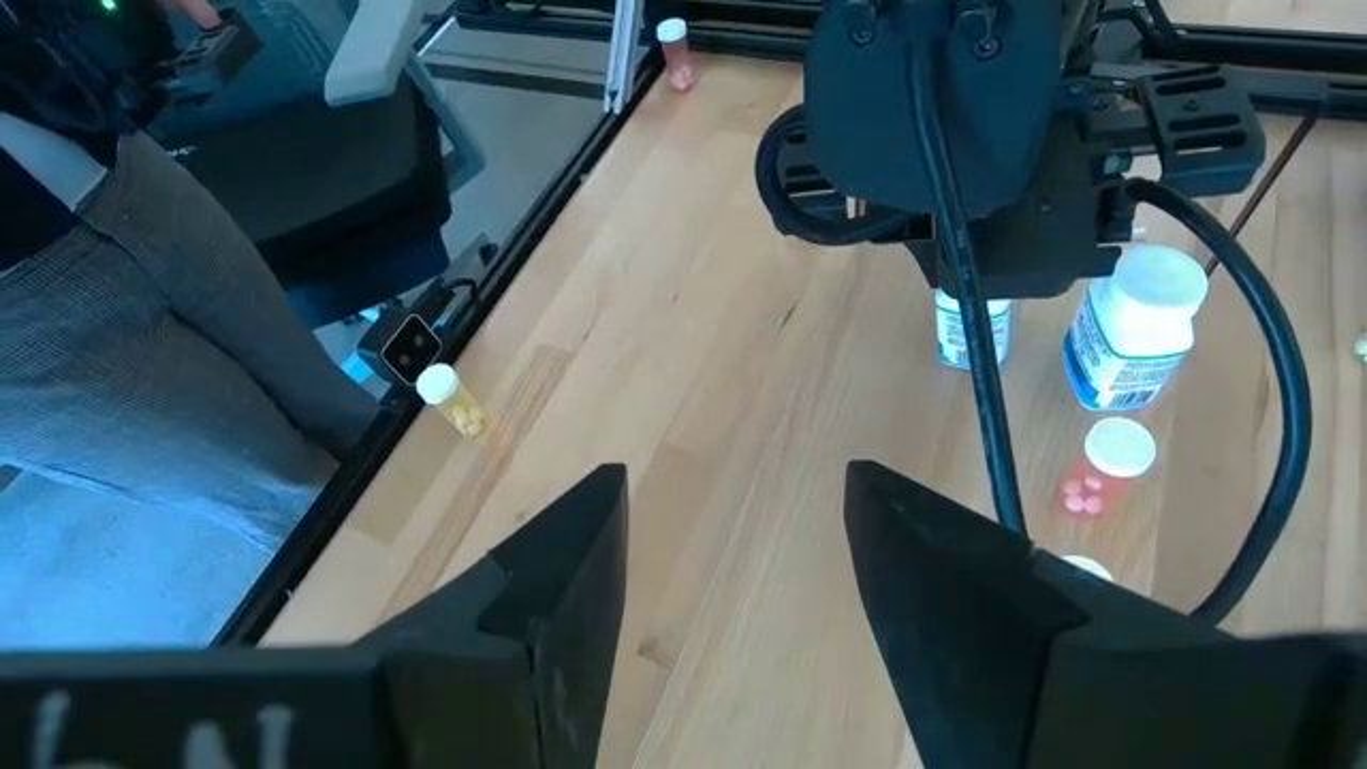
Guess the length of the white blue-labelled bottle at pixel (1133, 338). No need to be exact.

9 centimeters.

